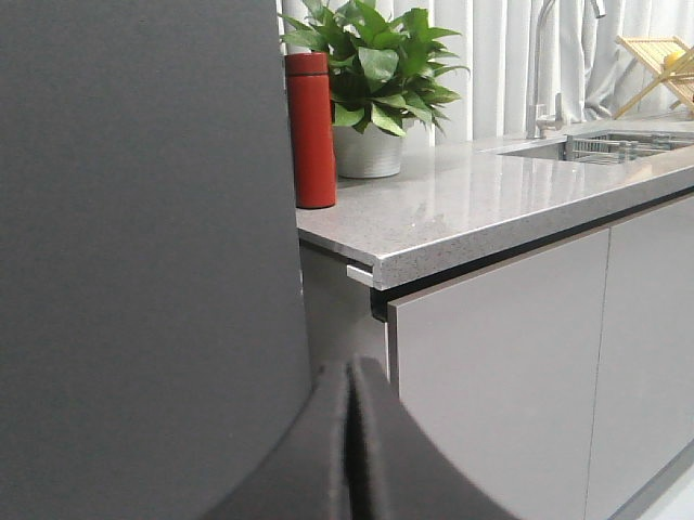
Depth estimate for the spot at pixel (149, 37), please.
0.431 m or so.
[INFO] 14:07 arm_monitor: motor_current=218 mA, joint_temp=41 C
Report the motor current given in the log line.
The motor current is 218 mA.
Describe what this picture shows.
A kitchen counter with white cabinet fronts holds a red cylinder, a leafy plant in a white pot, a sink with a faucet and a wooden rack, with a large dark grey panel on the left.
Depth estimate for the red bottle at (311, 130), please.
0.873 m from the camera.
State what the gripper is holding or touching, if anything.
Nothing that can be seen.
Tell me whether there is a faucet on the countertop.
Yes, there is a faucet on the countertop.
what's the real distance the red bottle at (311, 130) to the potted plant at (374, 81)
Roughly 0.226 m.
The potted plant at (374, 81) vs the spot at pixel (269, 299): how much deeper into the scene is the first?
0.464 m farther.
